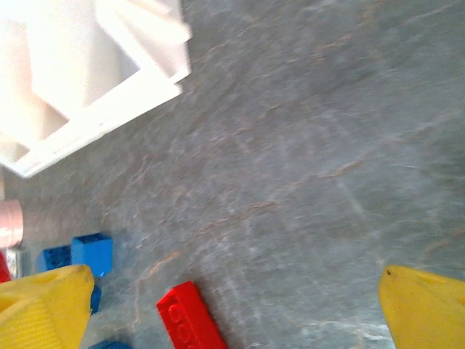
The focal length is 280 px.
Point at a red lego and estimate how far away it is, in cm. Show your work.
Location: (190, 318)
Opposite edges: (169, 334), (210, 313)
Span in the image = √((210 − 169)² + (334 − 313)²) = 46 px
Real span ≈ 3.7 cm
Distance = focal length × real span ÷ span in the image = 280 × 3.7 ÷ 46 = 22.5 cm
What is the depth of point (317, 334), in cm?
17.0
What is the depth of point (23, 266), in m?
0.53
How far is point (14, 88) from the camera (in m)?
0.33
